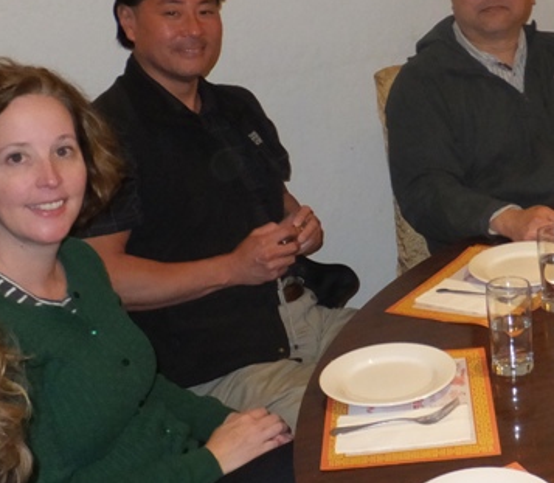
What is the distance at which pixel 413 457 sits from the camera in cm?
146

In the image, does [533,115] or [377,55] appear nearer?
[533,115]

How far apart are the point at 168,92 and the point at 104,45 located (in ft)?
1.99

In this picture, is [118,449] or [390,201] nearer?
[118,449]

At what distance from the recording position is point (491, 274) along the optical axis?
79.5 inches

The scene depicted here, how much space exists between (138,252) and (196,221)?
155mm

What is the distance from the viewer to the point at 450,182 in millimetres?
2572

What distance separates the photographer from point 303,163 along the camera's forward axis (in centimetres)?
344

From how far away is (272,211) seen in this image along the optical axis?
2677 mm

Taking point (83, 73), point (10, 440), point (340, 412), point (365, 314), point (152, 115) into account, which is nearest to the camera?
point (10, 440)

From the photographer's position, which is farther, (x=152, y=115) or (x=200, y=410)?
(x=152, y=115)

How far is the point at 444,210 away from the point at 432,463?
113cm

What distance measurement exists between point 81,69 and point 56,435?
159 centimetres

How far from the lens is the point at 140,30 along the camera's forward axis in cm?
258

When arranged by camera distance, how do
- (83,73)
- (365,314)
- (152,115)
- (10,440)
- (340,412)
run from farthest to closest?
(83,73) → (152,115) → (365,314) → (340,412) → (10,440)

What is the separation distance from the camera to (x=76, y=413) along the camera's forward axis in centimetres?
174

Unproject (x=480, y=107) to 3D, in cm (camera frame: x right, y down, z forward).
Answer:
(52, -34, 279)

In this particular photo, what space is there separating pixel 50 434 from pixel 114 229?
28.9 inches

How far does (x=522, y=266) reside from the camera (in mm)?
2037

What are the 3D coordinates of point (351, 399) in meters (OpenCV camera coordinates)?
(0.11, 0.24, 1.60)

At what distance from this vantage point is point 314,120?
341 centimetres

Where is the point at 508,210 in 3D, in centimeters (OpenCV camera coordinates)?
(48, -6, 225)

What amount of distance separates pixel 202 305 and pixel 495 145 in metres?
0.90
